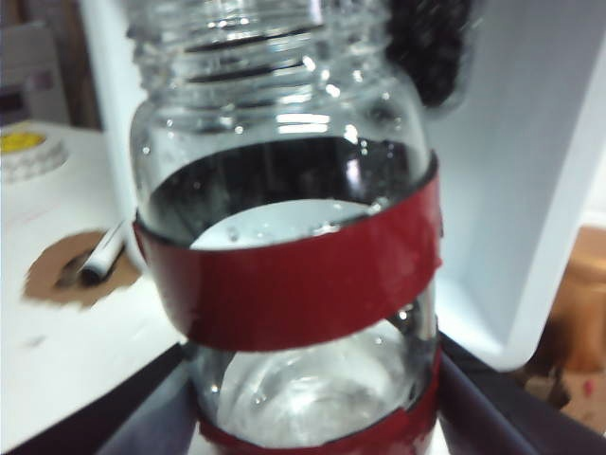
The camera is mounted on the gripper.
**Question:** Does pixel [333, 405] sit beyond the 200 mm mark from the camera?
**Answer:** no

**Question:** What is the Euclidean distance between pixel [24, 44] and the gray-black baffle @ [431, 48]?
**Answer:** 1758 mm

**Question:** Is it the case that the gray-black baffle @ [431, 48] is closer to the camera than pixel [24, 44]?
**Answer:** yes

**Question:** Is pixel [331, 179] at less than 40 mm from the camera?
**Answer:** no

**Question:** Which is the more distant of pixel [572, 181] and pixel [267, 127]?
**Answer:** pixel [572, 181]

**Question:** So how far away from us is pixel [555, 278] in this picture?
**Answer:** 192 mm

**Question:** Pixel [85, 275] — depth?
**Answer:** 298 mm

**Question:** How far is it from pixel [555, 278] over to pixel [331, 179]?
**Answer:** 159 mm

